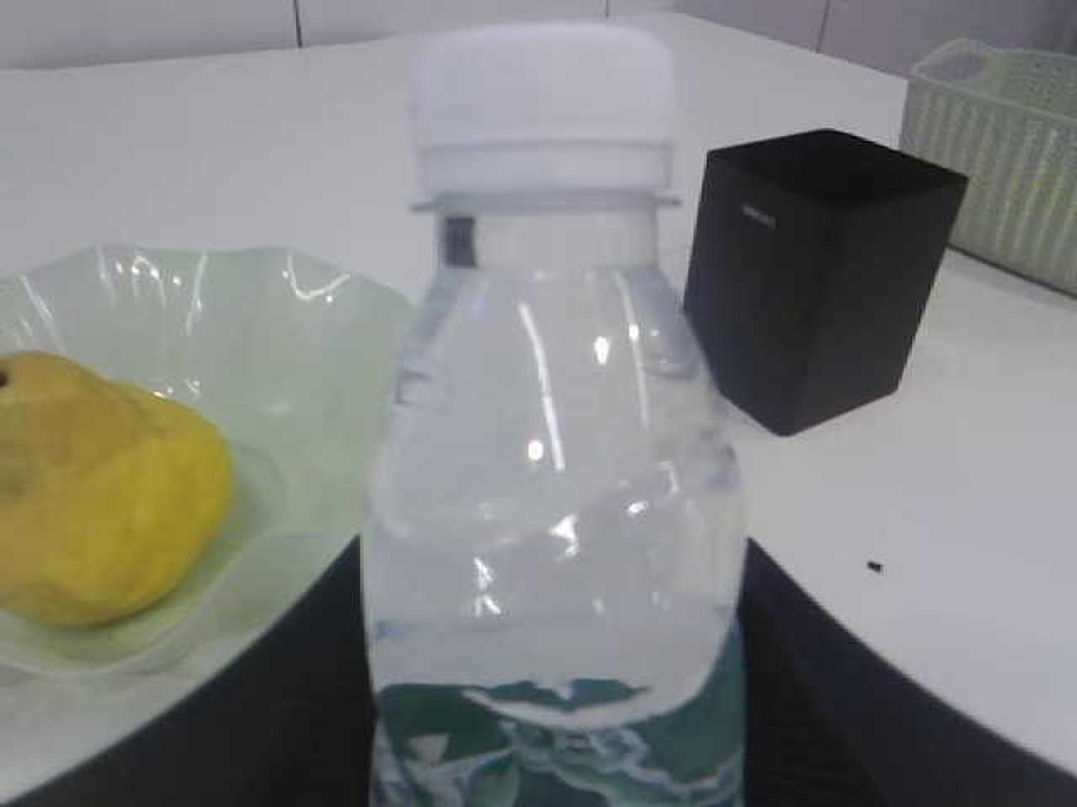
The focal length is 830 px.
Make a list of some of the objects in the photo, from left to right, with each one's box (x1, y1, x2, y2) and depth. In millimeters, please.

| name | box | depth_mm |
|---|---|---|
| yellow fruit | [0, 353, 232, 625] | 227 |
| light green bowl | [0, 247, 411, 678] | 341 |
| black box | [685, 129, 968, 435] | 300 |
| light green plastic basket | [900, 40, 1077, 294] | 444 |

